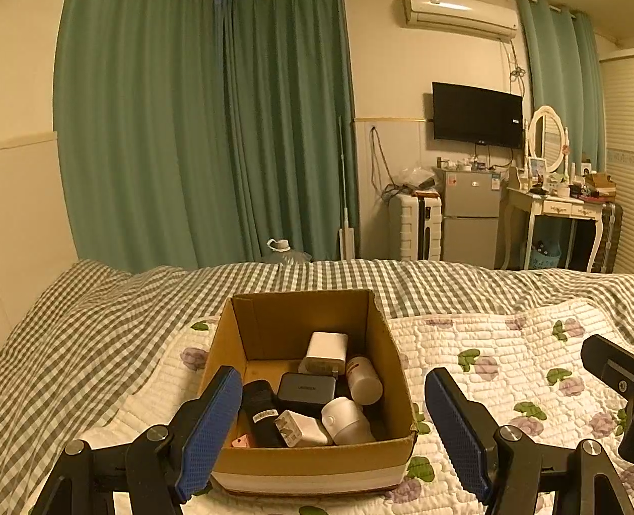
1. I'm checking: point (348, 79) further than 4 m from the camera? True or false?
False.
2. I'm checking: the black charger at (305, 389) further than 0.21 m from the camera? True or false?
True.
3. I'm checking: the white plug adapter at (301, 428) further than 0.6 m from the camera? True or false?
False.
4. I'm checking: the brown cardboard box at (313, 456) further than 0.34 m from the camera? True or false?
False.
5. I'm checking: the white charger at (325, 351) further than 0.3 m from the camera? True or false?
True.
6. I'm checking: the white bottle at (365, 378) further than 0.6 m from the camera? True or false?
False.
